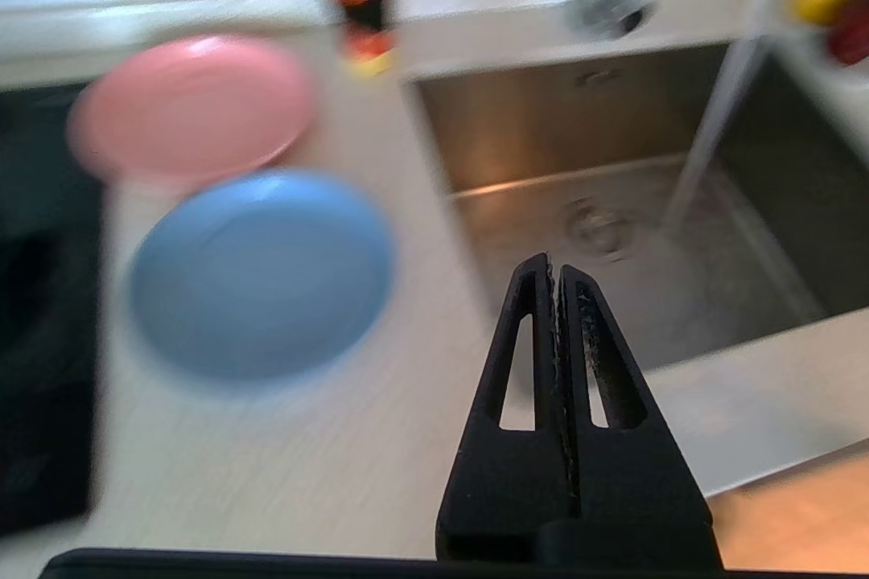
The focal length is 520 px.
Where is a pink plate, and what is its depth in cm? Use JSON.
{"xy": [194, 104], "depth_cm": 51.8}
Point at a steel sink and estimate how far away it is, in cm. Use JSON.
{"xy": [827, 202], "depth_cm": 65.4}
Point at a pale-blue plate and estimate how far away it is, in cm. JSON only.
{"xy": [260, 269], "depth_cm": 43.8}
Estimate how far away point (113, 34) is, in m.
0.53
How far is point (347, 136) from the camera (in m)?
0.52
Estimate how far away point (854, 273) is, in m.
0.64
